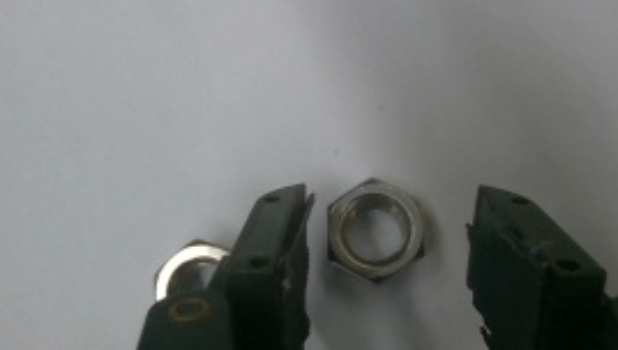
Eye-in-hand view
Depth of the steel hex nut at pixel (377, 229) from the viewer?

Along the camera's viewing axis, the steel hex nut at pixel (377, 229) is 11.7 centimeters out.

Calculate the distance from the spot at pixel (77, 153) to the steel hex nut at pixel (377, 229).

Taking depth into account, the spot at pixel (77, 153) and the steel hex nut at pixel (377, 229) are 7.7 centimeters apart.

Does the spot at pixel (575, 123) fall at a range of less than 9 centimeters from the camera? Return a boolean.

False

